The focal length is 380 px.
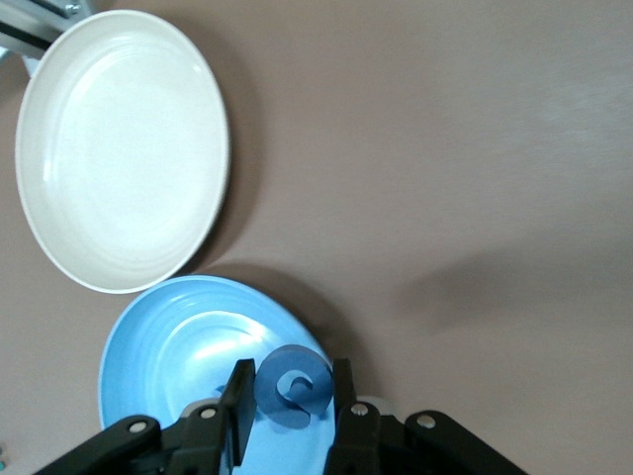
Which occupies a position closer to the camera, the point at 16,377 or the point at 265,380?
the point at 265,380

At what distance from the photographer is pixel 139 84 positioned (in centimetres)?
28.3

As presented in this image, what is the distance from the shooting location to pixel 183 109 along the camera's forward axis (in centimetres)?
27.1

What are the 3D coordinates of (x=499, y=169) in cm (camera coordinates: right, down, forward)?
(9.9, -3.8, 20.8)

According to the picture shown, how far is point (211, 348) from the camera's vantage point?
277mm

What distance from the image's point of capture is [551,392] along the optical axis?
0.206 meters

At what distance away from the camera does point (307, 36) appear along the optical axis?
0.240 m

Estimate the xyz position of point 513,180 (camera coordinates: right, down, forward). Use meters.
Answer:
(0.106, -0.032, 0.206)

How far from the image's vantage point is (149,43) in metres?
0.271

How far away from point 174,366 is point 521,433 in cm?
23.6

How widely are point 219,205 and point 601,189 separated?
21.6cm

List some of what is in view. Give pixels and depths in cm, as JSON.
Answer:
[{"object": "small mid-blue curled letter", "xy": [292, 387], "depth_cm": 14.7}]

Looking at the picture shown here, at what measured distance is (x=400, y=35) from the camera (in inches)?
8.72

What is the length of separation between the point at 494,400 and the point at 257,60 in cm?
25.6

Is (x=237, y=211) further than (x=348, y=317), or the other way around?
(x=237, y=211)

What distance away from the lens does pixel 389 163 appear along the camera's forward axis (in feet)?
0.749

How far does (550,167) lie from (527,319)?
0.269 feet
